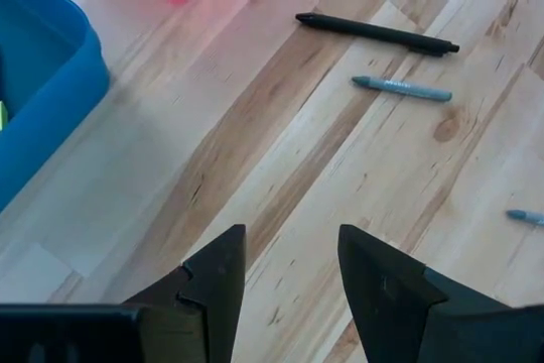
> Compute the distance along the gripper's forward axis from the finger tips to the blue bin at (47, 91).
8.5 cm
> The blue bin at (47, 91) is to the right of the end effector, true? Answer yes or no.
No
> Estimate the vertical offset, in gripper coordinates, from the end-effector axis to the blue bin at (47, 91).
Up by 4.3 cm
